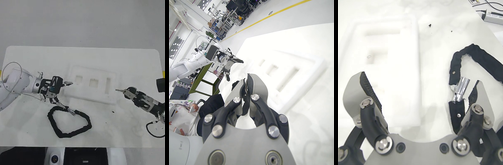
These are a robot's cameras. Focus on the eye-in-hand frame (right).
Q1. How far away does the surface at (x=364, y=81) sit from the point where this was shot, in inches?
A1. 4.0 inches

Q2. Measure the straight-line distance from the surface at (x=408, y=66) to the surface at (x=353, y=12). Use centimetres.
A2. 36.9 centimetres

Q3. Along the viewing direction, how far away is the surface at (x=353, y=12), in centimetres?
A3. 37.6 centimetres

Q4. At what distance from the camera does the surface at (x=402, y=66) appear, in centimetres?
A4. 22.8 centimetres

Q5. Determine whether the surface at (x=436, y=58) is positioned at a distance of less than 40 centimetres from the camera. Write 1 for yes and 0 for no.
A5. 1

